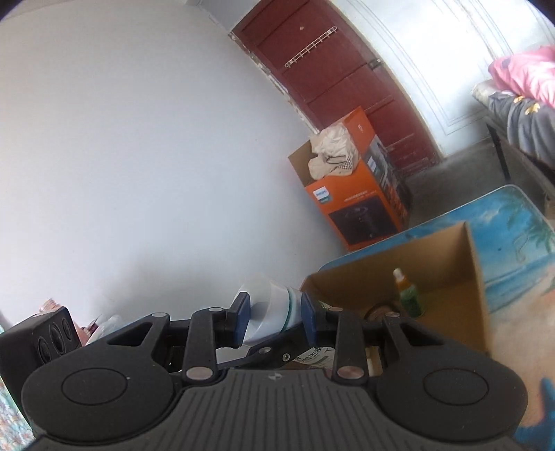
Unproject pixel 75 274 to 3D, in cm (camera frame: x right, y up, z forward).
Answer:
(-65.2, -12.4, 65.2)

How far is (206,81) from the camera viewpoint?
4.374 ft

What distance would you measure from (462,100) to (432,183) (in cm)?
68.8

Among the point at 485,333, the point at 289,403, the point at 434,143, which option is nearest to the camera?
the point at 289,403

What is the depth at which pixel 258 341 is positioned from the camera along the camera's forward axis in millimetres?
128

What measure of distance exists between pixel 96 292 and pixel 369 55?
80.99 inches

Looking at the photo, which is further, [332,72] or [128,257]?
[332,72]

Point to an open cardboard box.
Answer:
(475, 278)

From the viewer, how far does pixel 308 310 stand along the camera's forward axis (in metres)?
0.109

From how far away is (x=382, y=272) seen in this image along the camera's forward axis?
39.2 cm

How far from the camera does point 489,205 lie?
396mm

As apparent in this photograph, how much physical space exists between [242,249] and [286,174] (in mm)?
624

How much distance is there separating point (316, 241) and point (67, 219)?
1286mm

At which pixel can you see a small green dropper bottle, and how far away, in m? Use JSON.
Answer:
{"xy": [411, 300], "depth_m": 0.333}

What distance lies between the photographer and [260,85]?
1.710 m

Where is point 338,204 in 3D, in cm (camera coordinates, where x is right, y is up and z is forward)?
(35.1, 17.6, 142.1)

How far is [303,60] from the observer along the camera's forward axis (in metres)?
1.648

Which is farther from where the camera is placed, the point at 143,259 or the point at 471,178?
the point at 471,178

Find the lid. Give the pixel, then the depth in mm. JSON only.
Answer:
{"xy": [264, 305], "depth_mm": 132}

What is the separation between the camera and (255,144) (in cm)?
145.0
